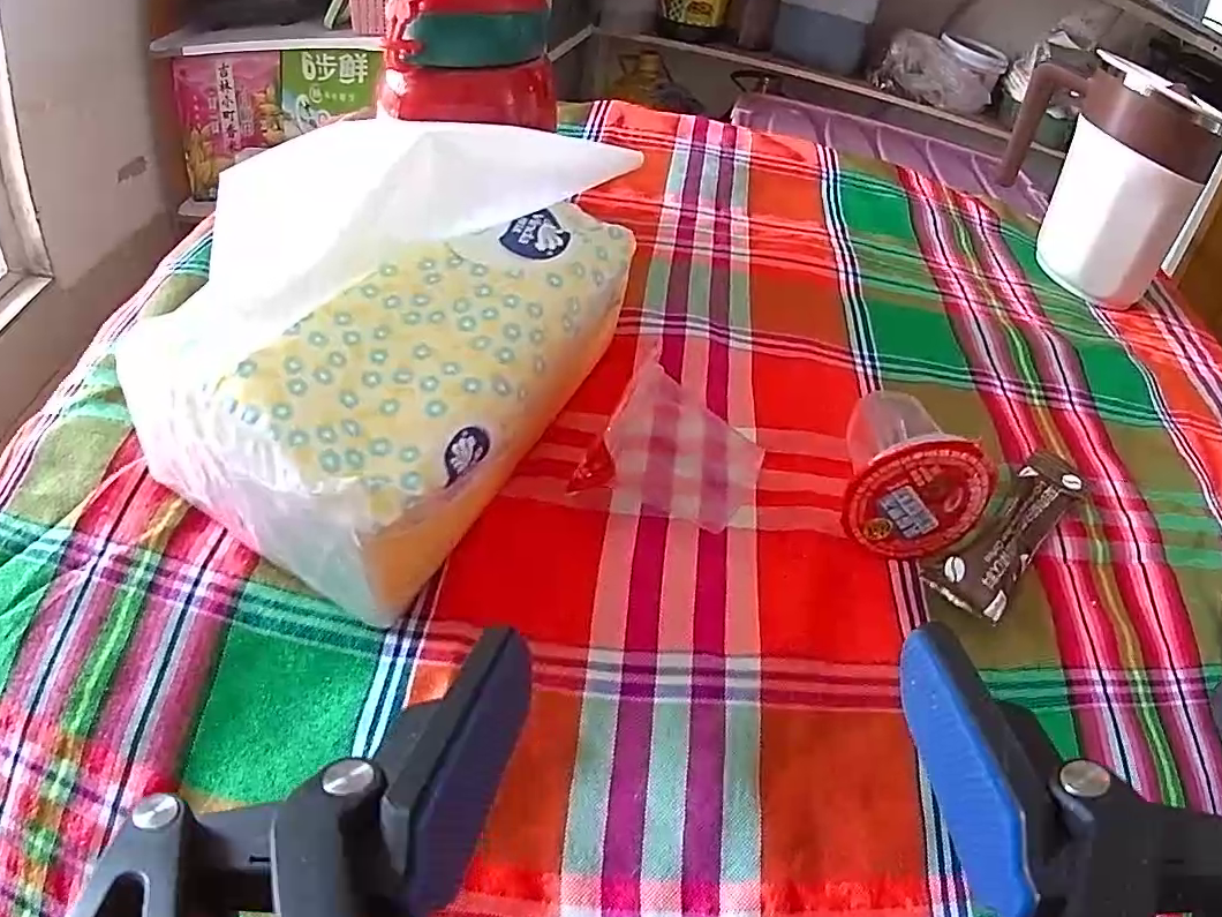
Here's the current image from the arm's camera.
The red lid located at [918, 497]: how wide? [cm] 4.6
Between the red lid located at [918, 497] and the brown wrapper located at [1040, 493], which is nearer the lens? red lid
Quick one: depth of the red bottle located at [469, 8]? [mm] 207
